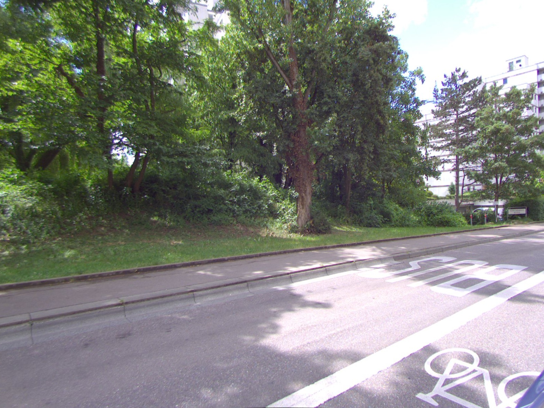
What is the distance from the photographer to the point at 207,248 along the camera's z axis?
9.00 m

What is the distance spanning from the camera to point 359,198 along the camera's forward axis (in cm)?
2333

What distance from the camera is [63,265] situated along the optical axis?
6982mm

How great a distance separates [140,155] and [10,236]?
222 inches

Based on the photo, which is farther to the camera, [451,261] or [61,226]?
[61,226]

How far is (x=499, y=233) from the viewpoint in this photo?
1444 centimetres

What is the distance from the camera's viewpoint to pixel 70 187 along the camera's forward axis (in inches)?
512

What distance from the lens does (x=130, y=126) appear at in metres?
11.4

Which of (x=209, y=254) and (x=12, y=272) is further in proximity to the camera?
(x=209, y=254)

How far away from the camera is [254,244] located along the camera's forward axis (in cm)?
965

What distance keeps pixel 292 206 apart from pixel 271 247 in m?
6.71

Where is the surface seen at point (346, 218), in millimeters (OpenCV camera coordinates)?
(4122, 792, 18437)

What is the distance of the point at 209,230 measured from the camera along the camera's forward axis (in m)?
12.5

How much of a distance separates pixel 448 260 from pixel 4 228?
12.2 m

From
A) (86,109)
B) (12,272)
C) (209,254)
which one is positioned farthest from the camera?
(86,109)

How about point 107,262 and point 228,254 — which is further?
point 228,254

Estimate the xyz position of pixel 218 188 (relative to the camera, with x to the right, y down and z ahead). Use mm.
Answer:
(-2422, -680, 15515)

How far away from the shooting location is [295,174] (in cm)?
1355

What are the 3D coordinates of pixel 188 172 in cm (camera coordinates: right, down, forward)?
(-305, -112, 1245)

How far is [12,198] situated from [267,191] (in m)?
9.61

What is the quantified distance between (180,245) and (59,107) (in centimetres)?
636

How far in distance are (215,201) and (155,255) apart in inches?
275

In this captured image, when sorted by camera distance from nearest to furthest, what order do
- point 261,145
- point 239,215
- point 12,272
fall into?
point 12,272
point 239,215
point 261,145
